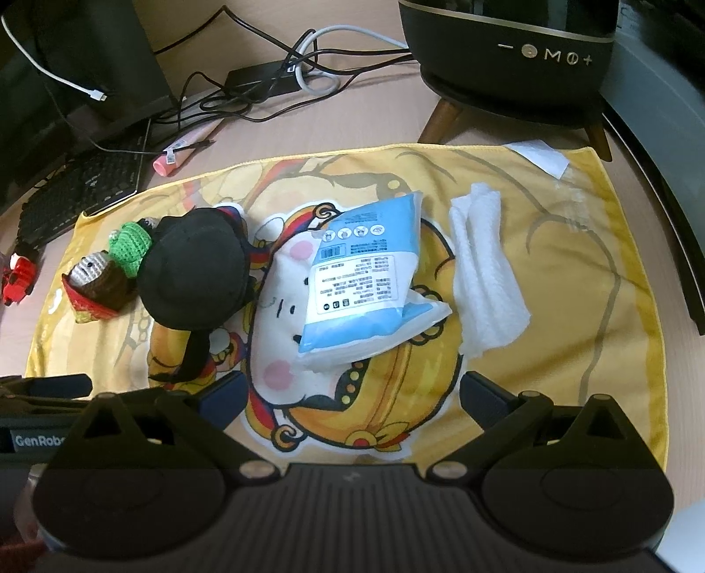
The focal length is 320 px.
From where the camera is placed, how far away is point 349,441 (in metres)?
0.19

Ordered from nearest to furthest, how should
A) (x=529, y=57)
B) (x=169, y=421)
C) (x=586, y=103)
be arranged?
(x=169, y=421) < (x=529, y=57) < (x=586, y=103)

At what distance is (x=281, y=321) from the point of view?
232mm

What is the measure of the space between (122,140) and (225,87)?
0.567ft

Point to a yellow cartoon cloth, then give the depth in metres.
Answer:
(573, 307), 0.195 metres

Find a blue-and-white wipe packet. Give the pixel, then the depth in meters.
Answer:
(365, 273), 0.186 meters

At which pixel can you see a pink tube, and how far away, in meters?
(181, 157), 0.355 meters

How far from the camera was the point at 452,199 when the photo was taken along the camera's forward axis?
0.25 meters

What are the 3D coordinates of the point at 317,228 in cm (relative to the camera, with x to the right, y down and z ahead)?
(-2.9, -5.6, 26.5)

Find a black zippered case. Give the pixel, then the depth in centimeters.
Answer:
(194, 273), 23.9 centimeters

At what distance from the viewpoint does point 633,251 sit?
19.9 centimetres

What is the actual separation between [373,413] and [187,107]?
496mm

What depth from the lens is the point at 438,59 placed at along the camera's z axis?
20.6 cm

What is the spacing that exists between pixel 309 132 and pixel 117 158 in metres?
0.29

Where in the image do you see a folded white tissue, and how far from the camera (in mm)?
[485, 268], 182 mm

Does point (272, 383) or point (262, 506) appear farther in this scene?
point (272, 383)

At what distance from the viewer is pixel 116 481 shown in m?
0.04

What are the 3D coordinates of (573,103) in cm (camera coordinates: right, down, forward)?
(18.2, -16.0, 19.0)

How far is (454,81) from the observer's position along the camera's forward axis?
0.22 m

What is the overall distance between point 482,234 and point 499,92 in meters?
0.12

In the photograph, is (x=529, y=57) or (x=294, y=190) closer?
(x=529, y=57)

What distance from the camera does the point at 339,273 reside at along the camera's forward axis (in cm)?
19.1

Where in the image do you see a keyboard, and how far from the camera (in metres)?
[79,195], 0.364 metres
